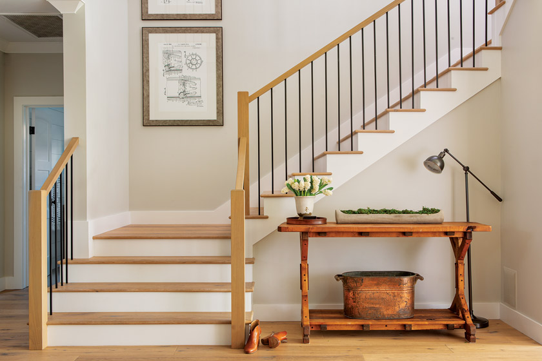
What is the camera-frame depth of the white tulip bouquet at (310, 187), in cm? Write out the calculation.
Opposite edges: (282, 188), (333, 188)
True span across the line of sight ≈ 37.0 cm
Span in the image = 333 − 282 = 51 px
Focal length ≈ 440 px
Depth = focal length × true span / span in the image = 440 × 37.0 / 51 = 319.2 cm
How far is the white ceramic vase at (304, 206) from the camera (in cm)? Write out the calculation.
Opposite edges: (294, 196), (315, 196)
True span across the line of sight ≈ 15.1 cm
Span in the image = 315 − 294 = 21 px
Depth = focal length × true span / span in the image = 440 × 15.1 / 21 = 316.4 cm
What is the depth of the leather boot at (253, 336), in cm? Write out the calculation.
Opposite edges: (258, 319), (249, 353)
True span across the line of sight ≈ 22.6 cm
Span in the image = √((258 − 249)² + (353 − 319)²) = 35 px
Depth = focal length × true span / span in the image = 440 × 22.6 / 35 = 284.1 cm
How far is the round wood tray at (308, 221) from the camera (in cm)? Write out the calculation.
Opposite edges: (286, 220), (326, 220)
True span across the line of sight ≈ 28.7 cm
Span in the image = 326 − 286 = 40 px
Depth = focal length × true span / span in the image = 440 × 28.7 / 40 = 315.7 cm
